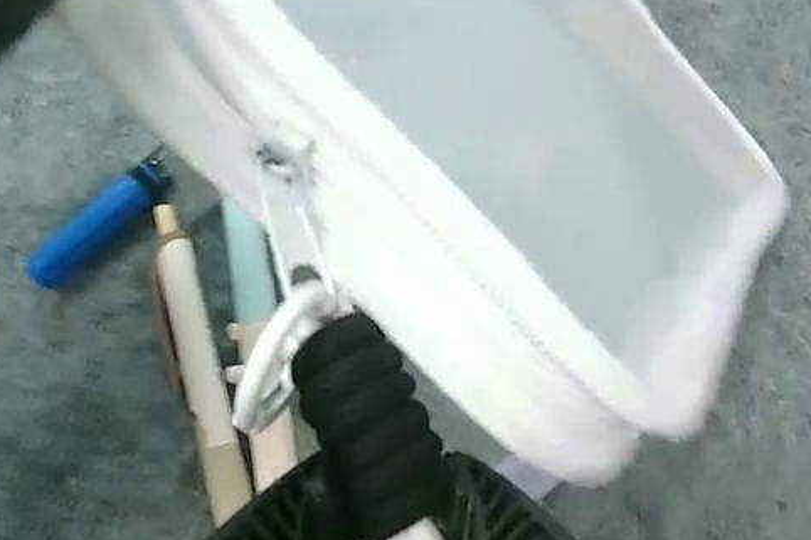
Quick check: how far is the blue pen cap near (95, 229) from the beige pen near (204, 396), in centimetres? 6.3 centimetres.
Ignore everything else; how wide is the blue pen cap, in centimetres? 1.2 centimetres.
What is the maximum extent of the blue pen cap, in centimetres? 5.0 centimetres.
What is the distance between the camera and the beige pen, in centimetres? 21.6 centimetres.
